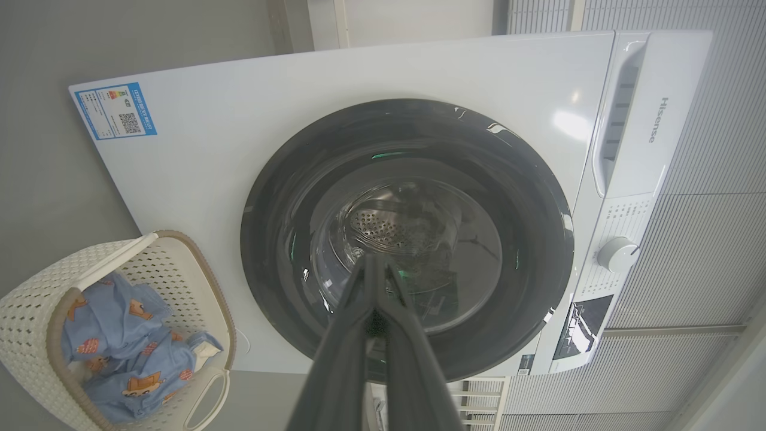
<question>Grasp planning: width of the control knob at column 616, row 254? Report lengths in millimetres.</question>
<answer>roughly 51 mm</answer>
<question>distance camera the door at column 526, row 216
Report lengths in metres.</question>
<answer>roughly 0.384 m</answer>
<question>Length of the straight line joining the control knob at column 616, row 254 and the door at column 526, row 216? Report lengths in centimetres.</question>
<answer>roughly 17.4 cm</answer>
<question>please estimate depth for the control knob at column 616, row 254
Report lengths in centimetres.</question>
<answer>roughly 43.0 cm</answer>
